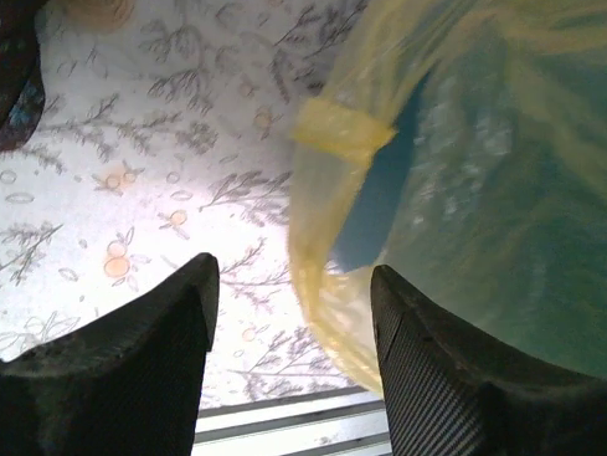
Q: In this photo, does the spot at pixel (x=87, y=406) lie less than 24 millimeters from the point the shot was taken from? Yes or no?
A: No.
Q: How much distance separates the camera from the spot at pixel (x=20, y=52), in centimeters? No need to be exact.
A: 20
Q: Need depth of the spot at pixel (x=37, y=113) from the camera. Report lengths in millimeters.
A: 224
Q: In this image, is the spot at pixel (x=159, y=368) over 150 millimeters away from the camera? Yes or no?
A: No.
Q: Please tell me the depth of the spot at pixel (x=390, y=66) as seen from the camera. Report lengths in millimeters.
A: 148
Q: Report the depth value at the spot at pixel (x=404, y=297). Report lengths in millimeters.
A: 113
